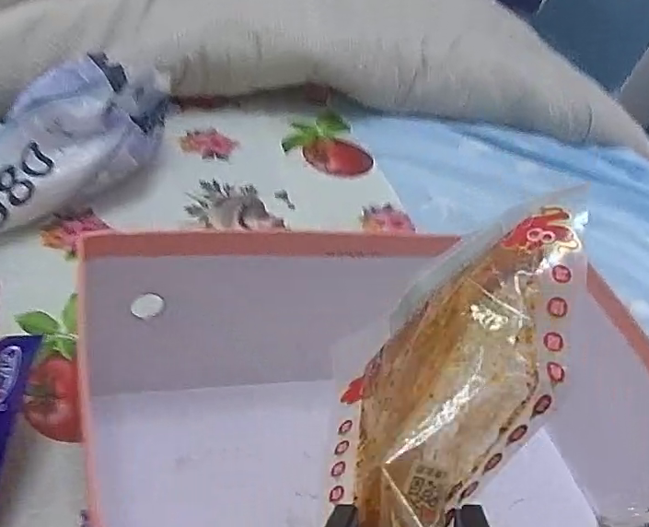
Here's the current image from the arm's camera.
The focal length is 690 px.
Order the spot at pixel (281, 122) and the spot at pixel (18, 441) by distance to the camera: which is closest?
the spot at pixel (18, 441)
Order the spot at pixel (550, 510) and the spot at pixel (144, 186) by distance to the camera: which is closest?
the spot at pixel (550, 510)
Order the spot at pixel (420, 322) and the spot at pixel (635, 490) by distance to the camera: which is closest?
the spot at pixel (420, 322)
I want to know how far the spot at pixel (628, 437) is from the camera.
367 millimetres
